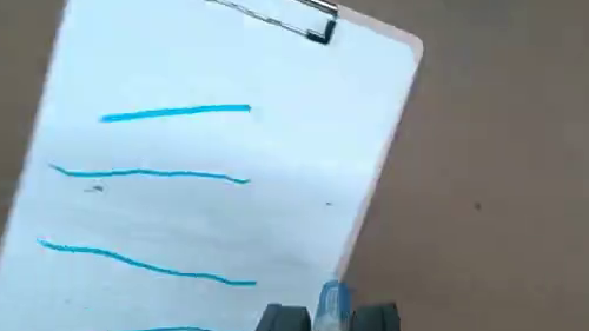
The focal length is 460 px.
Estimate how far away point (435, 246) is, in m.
0.353
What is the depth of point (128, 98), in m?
0.289
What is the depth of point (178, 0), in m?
0.284
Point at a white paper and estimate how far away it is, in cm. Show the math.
Location: (93, 250)
Edge pixels: (32, 139), (355, 226)
Apparent span = sqrt((355 - 32)^2 + (226 - 139)^2) = 335 px
Actual span: about 21.7 cm
Distance from the camera = focal length * actual span / apparent span = 460 * 21.7 / 335 = 29.8 cm
